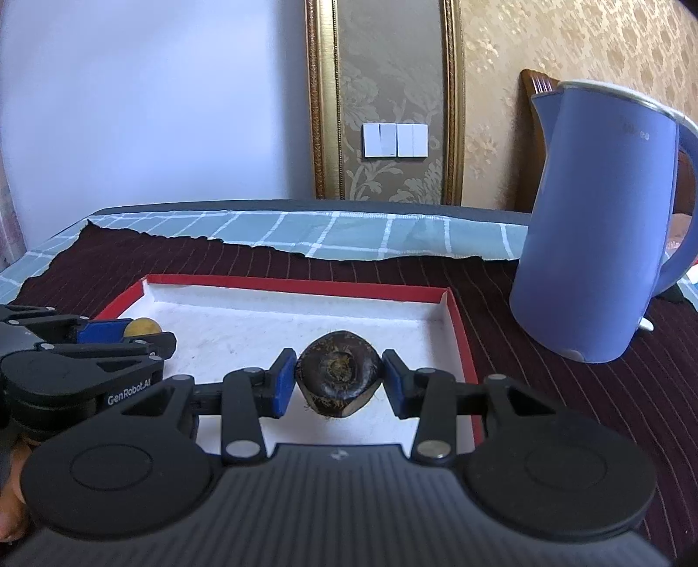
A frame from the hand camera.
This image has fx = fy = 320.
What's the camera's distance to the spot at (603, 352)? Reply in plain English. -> The spot at (603, 352) lies at roughly 21.1 centimetres from the camera.
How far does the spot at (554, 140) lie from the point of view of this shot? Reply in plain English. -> The range from the camera to the spot at (554, 140) is 21.0 centimetres.
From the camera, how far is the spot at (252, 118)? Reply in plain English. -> The estimated depth of the spot at (252, 118) from the camera is 81.8 centimetres.
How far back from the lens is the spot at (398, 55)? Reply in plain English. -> The distance from the camera to the spot at (398, 55) is 68.4 centimetres.
